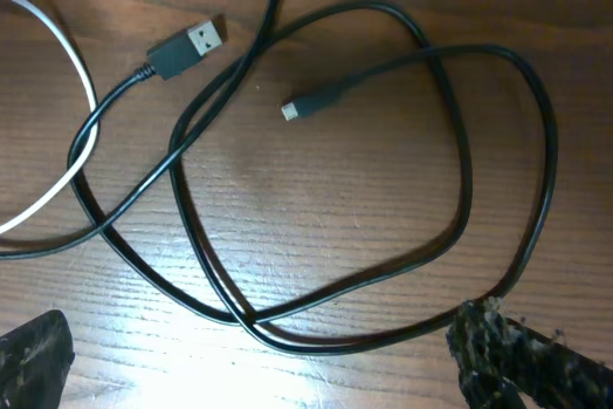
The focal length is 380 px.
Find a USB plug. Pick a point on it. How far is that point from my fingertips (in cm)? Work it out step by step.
Where the fingertips would meet: pixel (250, 349), depth ~ 9.5 cm
USB plug: pixel (178, 53), depth ~ 17.7 cm
Forward = object depth - fingertip depth = 17.7 - 9.5 = 8.2 cm
Right of the fingertips ~ -3.4 cm
Down from the fingertips ~ -10.8 cm
Distance = sqrt(forward**2 + right**2 + down**2) = sqrt(8.2**2 + (-3.4)**2 + (-10.8)**2) = 14.0 cm
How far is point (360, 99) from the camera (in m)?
0.18
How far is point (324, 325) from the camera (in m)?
0.19
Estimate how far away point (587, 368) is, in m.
0.06
